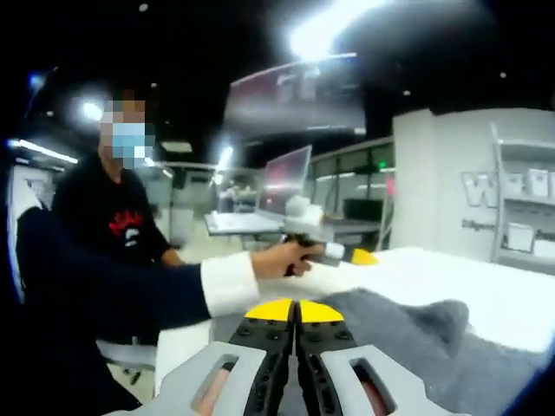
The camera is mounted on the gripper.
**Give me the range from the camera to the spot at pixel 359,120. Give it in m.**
0.469

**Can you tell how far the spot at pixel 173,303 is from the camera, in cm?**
21.1

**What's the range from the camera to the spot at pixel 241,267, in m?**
0.280

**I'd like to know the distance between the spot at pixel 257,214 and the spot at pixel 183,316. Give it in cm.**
60.8

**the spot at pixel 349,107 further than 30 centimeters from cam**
yes

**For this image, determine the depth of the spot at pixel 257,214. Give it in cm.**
80.0

